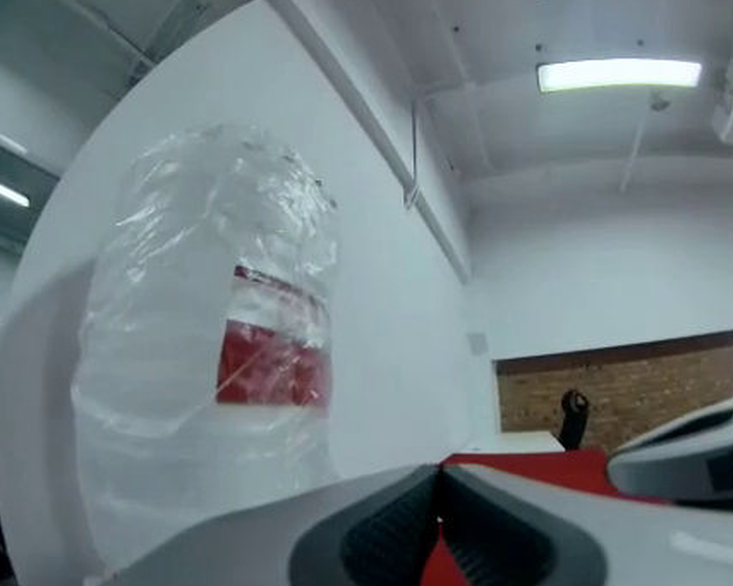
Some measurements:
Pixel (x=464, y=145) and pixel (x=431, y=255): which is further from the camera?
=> pixel (x=464, y=145)
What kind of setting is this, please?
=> An indoor room with white walls
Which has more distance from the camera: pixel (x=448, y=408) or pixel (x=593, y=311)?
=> pixel (x=593, y=311)
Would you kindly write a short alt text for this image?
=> A plastic-wrapped white item with a red label seen above a gripper in a white-walled room.
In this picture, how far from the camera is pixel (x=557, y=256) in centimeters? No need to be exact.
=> 186 cm
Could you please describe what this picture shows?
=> A wide-angle view from a gripper shows a large, white, rounded object with a red label and clear plastic wrapping close to the camera, with white walls, a ceiling light and a section of brick wall behind it.
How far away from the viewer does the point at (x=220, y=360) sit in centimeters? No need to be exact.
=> 16 cm
